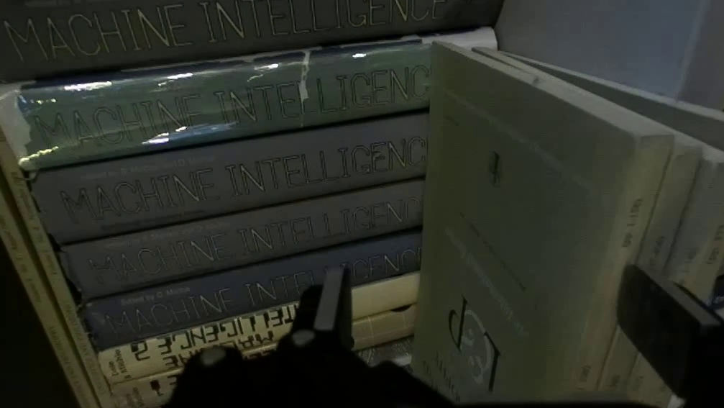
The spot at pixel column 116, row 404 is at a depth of 34 centimeters.
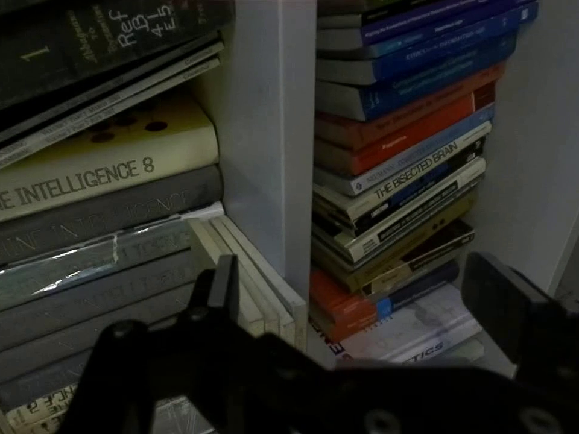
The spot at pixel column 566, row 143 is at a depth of 49 centimeters.
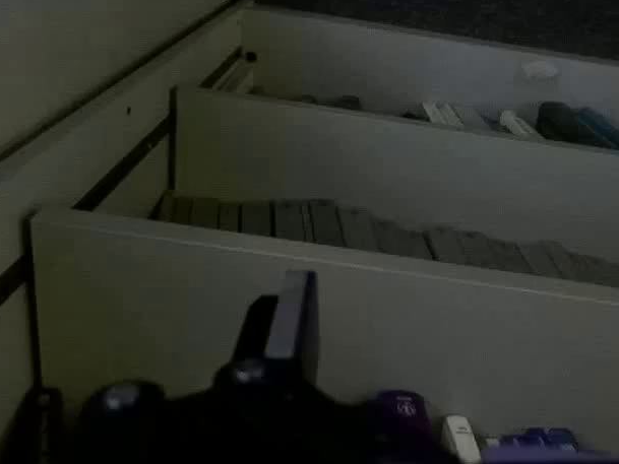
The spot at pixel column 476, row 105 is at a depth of 114 centimeters.
